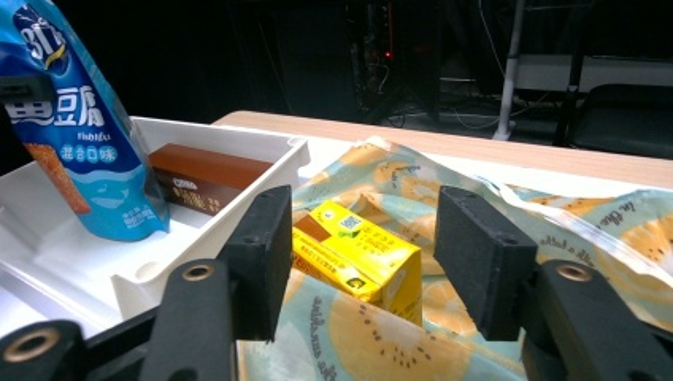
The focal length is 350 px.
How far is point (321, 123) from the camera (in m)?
0.580
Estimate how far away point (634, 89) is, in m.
0.938
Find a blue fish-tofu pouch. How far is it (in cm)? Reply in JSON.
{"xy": [70, 121], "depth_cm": 30.3}
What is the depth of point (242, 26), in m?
1.407
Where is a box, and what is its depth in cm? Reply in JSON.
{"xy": [88, 278], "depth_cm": 33.1}
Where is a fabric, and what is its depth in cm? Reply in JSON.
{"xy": [345, 340], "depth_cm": 12.7}
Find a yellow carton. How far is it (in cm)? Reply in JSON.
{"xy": [351, 254], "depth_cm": 16.1}
